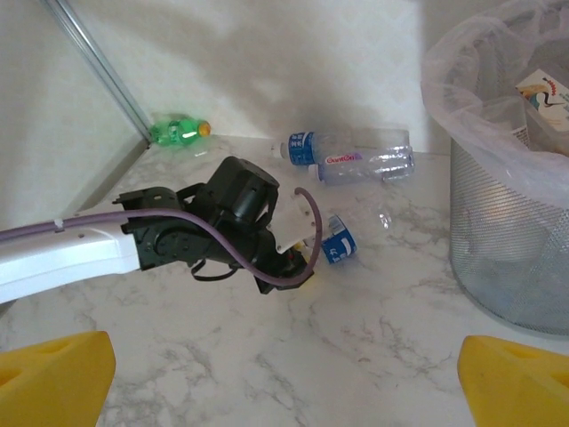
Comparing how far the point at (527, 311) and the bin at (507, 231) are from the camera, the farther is the point at (527, 311).
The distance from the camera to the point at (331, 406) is 0.43 m.
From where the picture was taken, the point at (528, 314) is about 0.39 m away.
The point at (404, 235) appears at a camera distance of 0.55 m.
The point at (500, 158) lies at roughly 0.24 m from the camera.
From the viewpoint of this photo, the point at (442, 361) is 0.43 m away.
